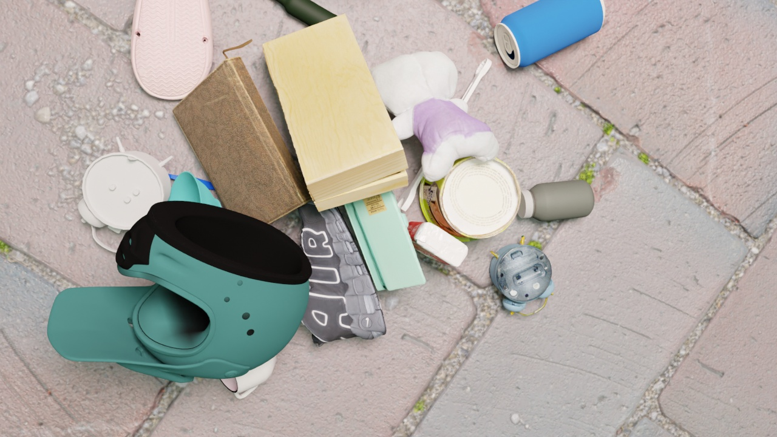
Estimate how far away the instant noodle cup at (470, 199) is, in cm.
82.2
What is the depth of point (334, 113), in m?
0.688
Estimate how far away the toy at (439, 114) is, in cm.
77.2
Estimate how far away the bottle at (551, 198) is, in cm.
86.0
